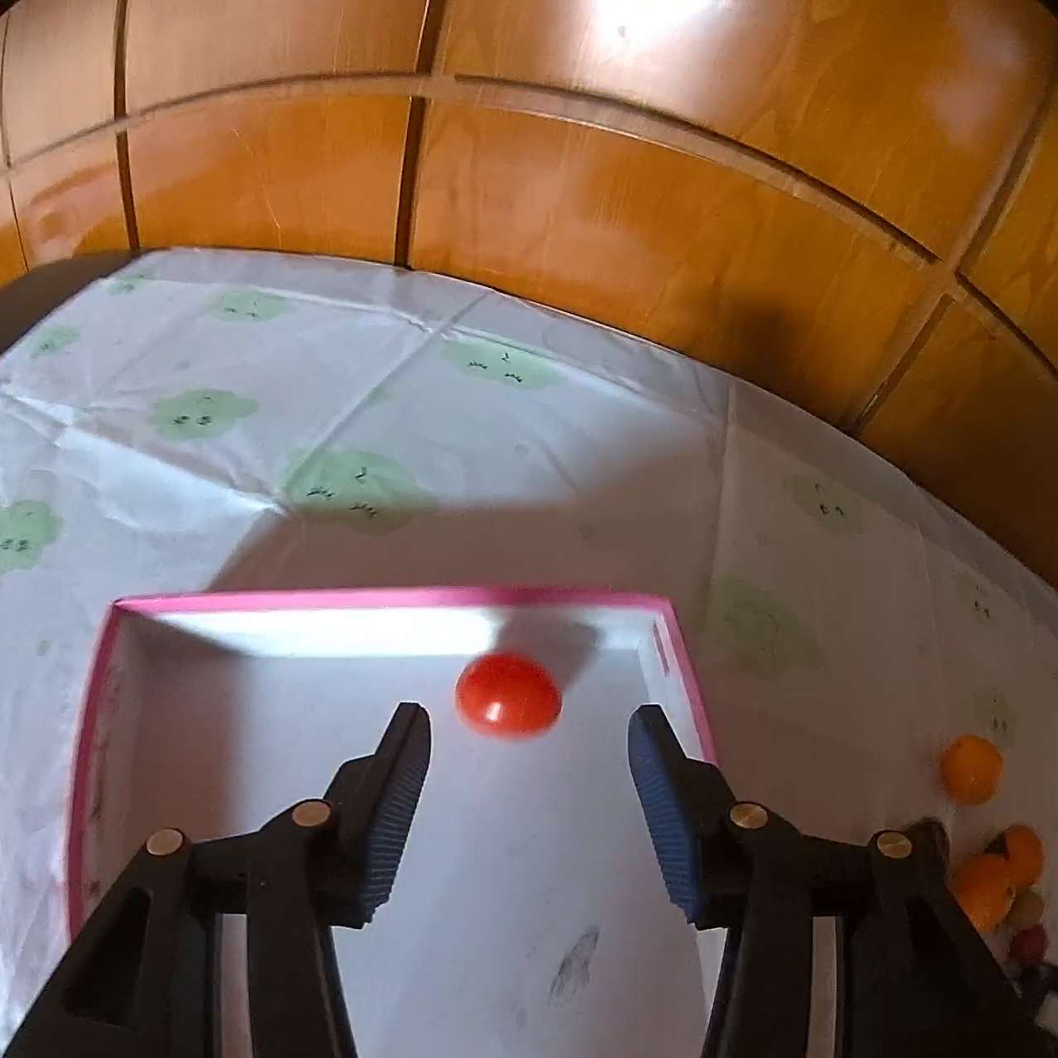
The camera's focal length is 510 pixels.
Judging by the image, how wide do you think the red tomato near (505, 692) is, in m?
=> 0.030m
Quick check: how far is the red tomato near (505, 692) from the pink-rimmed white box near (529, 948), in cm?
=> 7.7cm
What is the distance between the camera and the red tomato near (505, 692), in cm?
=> 14.0cm
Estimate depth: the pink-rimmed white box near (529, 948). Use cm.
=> 11.9cm
